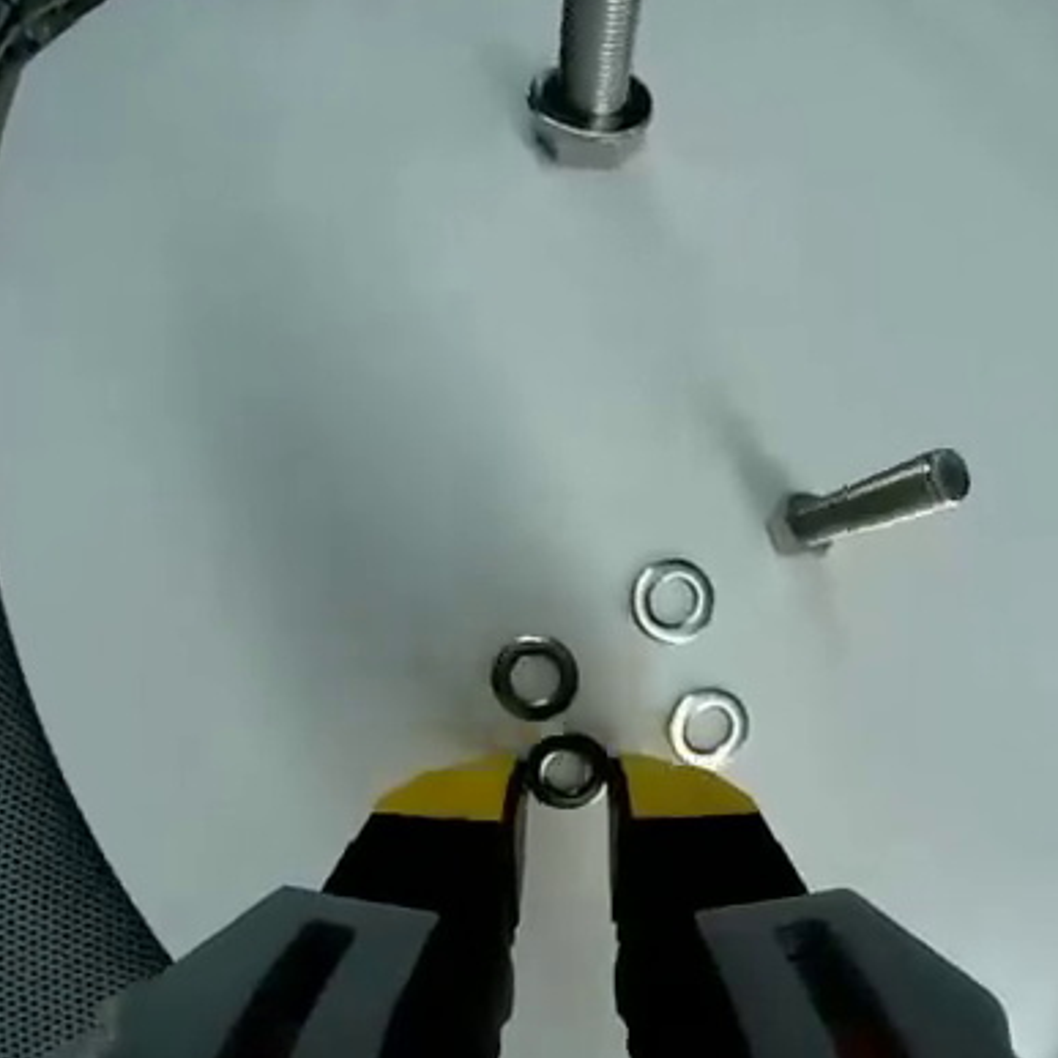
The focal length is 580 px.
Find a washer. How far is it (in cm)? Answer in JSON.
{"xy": [665, 572], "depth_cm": 12.9}
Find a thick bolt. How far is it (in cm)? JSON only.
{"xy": [591, 107], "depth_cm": 13.1}
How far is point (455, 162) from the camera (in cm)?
14.9
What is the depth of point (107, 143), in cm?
15.9
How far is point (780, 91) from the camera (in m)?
0.157
